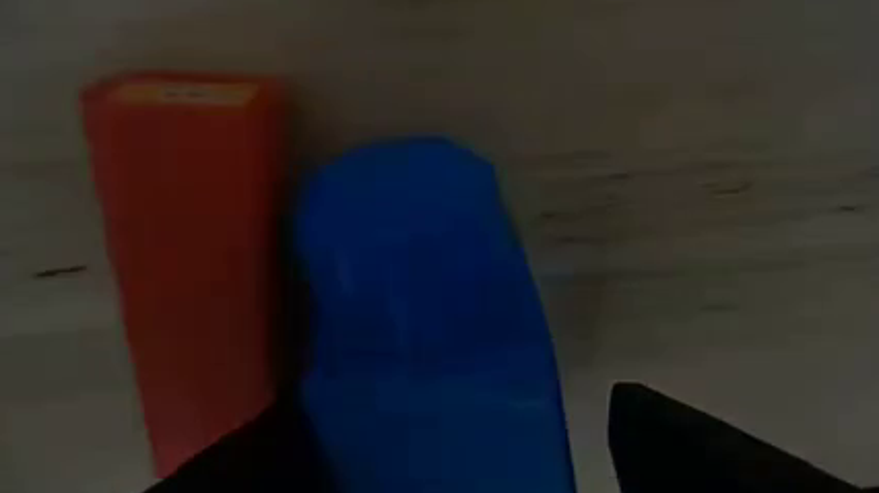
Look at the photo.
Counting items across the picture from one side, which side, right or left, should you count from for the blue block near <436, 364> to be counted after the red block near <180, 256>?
Left.
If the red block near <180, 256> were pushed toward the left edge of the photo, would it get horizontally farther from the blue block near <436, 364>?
Yes.
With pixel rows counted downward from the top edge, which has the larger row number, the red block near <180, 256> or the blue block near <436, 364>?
The blue block.
